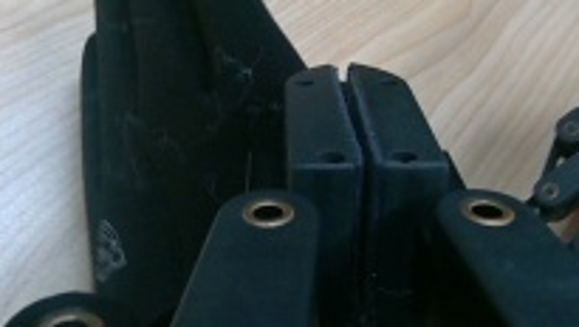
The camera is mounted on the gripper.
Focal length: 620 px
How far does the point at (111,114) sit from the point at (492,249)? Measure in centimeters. 13.2
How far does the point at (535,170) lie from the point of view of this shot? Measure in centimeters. 26.7
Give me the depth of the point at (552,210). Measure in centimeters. 19.4
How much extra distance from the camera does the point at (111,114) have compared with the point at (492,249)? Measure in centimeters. 10.7
